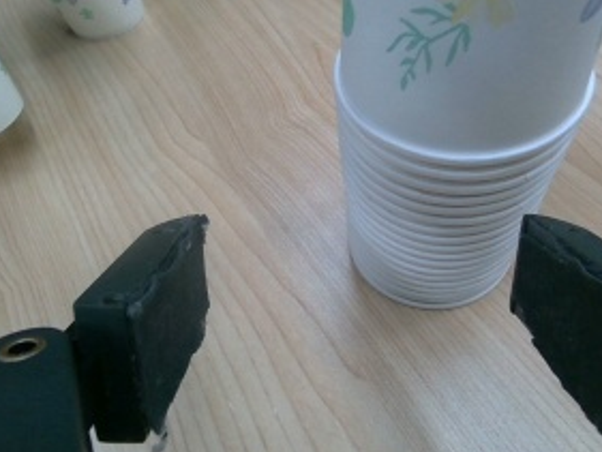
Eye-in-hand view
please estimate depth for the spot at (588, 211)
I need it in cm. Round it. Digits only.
21
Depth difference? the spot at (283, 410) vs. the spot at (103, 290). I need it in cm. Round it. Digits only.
11
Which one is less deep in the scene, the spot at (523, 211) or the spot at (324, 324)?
spot at (523, 211)
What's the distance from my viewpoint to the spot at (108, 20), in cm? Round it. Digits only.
32
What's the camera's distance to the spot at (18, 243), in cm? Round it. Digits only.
24
